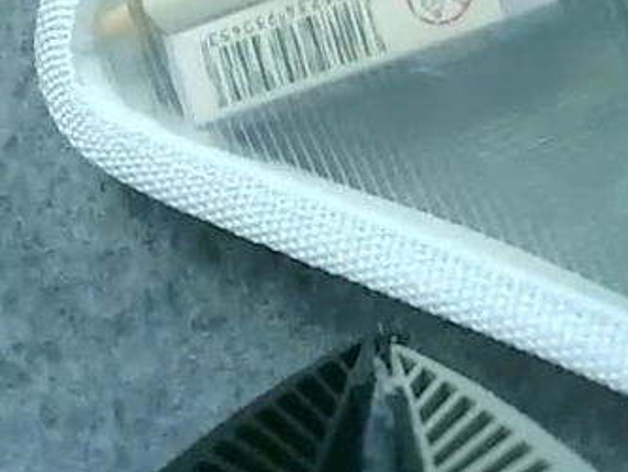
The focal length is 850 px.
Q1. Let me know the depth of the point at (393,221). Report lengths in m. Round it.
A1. ~0.13 meters.

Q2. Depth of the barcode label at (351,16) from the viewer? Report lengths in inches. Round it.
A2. ~5 inches.

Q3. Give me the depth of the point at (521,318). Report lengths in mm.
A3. ~122 millimeters.

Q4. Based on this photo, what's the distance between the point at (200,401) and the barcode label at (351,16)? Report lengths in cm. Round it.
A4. ~7 centimeters.

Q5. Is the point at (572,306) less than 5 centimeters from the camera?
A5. No.

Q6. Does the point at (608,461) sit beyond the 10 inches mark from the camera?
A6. No.

